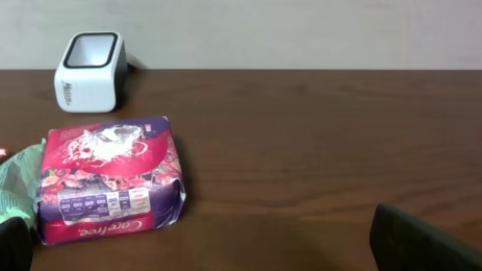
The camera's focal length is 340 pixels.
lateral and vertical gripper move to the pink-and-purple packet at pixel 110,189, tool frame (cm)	left by 7, down by 10
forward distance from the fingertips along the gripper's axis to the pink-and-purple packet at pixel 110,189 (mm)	160
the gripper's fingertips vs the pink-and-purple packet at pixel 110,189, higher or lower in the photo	lower
